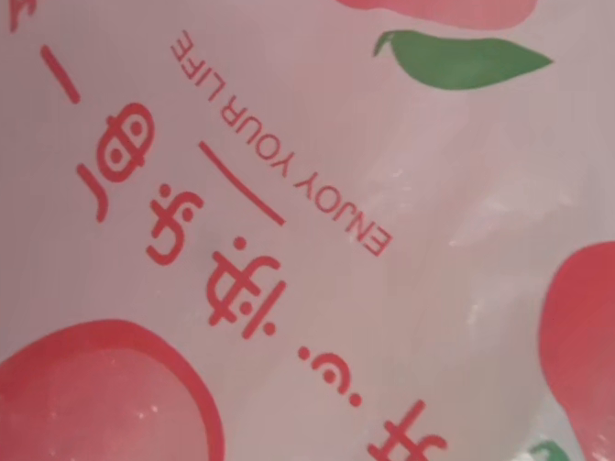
1. Report the depth value at pixel (91, 261). Give it in centimetres. Digits only.
13.3
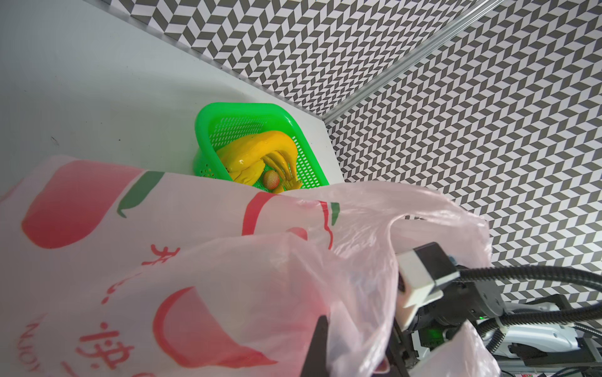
2. Report the depth value at pixel (539, 284). Give it in centimetres. Digits only.
63.7
